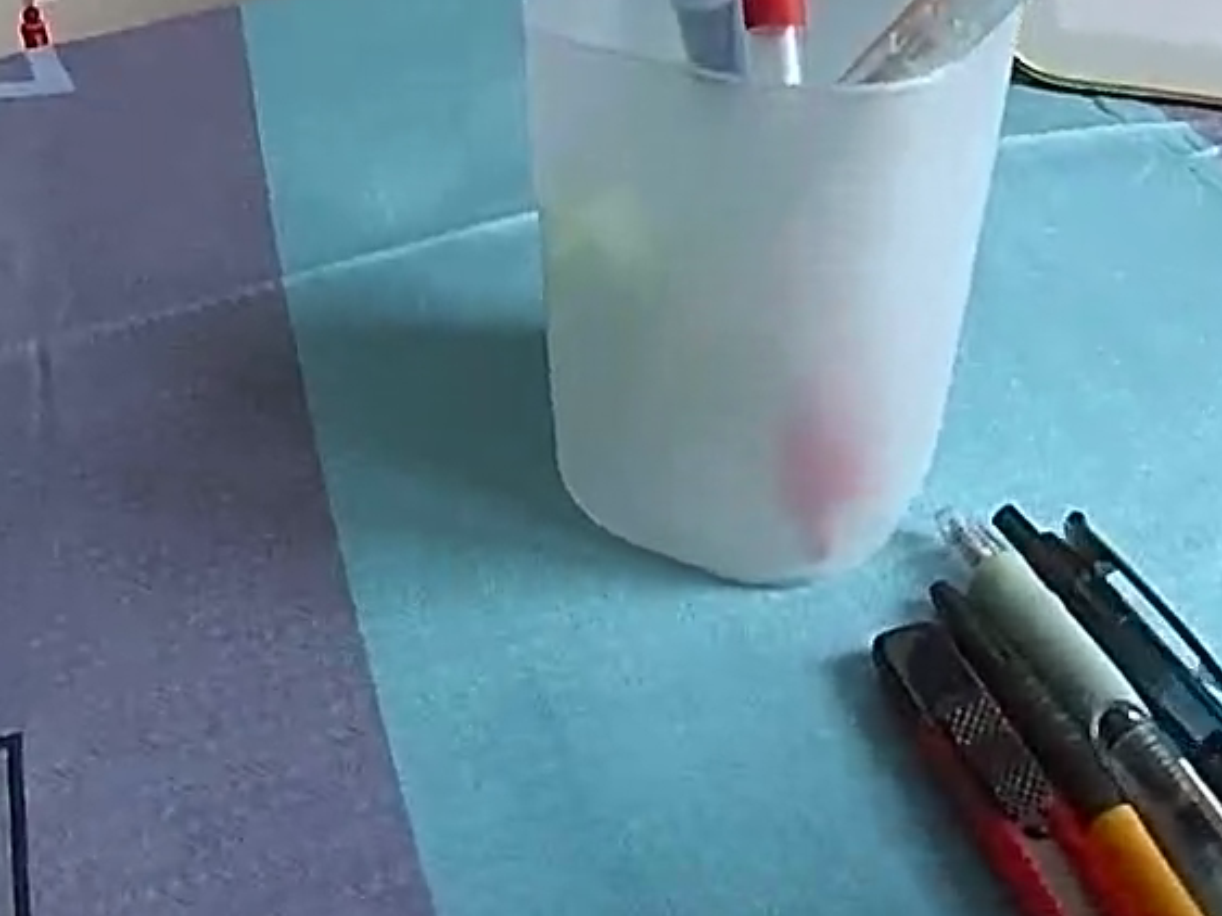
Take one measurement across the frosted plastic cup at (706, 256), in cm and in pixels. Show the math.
Actual span ≈ 6.7 cm
Opposite edges: (543, 265), (977, 242)
Apparent span = √((977 - 543)² + (265 - 242)²) = 435 px
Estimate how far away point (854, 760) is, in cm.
20.9
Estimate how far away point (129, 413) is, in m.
0.254
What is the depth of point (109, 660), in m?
0.212
